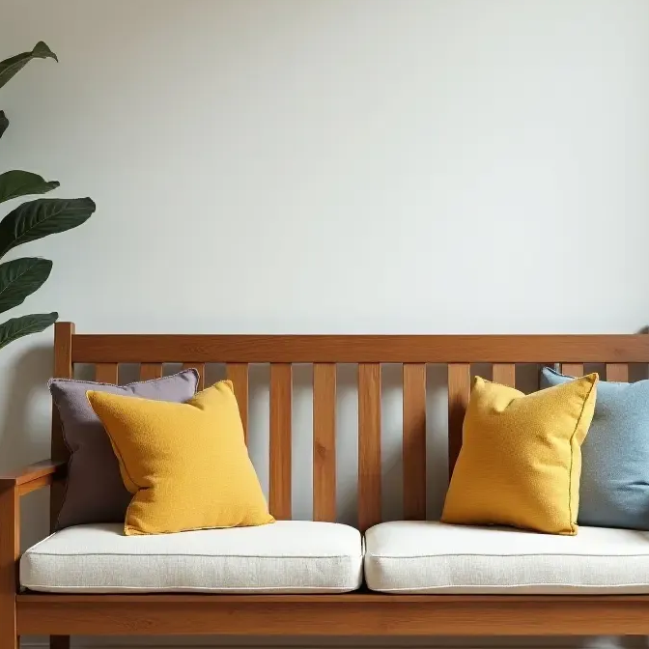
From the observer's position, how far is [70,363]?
2861 mm

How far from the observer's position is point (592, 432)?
8.53 feet

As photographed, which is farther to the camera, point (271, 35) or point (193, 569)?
point (271, 35)

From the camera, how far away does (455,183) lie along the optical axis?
9.68 ft

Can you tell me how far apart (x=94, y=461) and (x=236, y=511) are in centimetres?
40

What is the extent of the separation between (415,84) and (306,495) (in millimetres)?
1208

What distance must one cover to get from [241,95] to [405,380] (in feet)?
3.06

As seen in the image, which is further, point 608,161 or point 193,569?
point 608,161

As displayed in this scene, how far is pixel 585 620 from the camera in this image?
230 centimetres

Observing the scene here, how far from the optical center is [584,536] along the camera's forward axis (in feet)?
7.97

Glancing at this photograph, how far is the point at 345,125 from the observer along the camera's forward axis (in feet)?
9.71

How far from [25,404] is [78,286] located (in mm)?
366

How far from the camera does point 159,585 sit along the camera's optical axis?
2326 mm

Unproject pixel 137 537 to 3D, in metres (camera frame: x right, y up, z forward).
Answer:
(-0.43, -0.49, 2.42)

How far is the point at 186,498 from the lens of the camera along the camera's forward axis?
8.08 ft

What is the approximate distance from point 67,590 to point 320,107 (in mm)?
1475

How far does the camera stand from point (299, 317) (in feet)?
9.69

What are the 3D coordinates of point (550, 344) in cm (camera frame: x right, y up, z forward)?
(62, -5, 282)

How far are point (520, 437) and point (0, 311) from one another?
1393mm

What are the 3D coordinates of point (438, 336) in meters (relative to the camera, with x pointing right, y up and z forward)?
(0.31, -0.03, 2.83)
